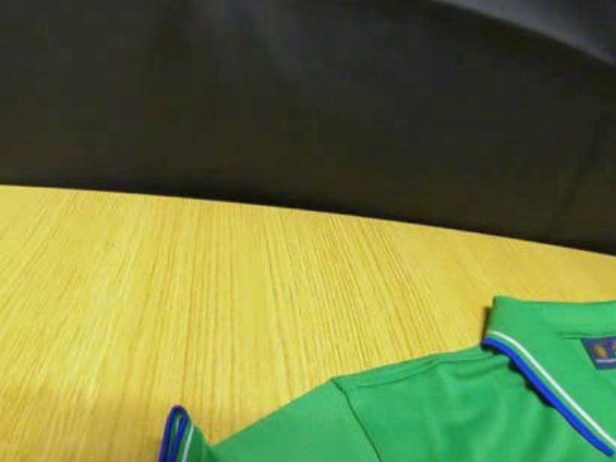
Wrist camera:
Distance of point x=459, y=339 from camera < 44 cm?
Yes.
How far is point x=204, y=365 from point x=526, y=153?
I get 28.3 cm.
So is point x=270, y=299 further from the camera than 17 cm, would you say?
Yes.
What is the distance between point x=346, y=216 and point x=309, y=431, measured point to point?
Straight line: 19.2 cm.
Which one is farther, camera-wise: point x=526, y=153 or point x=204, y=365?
Point x=526, y=153.
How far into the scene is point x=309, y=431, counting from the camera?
About 15.7 cm.
